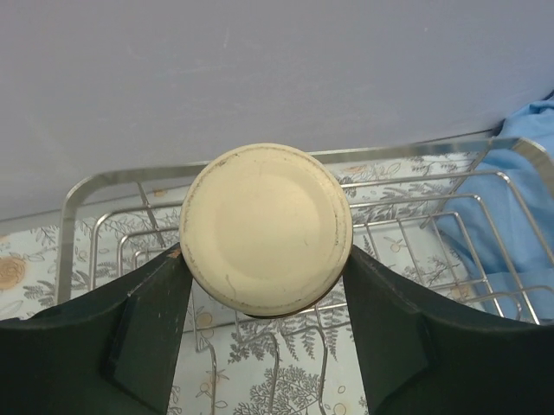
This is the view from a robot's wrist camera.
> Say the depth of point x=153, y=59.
Around 208 mm
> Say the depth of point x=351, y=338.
Around 273 mm
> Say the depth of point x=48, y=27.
Around 174 mm
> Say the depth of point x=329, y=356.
Around 265 mm
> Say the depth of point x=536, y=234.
Around 261 mm
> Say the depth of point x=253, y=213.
Around 122 mm
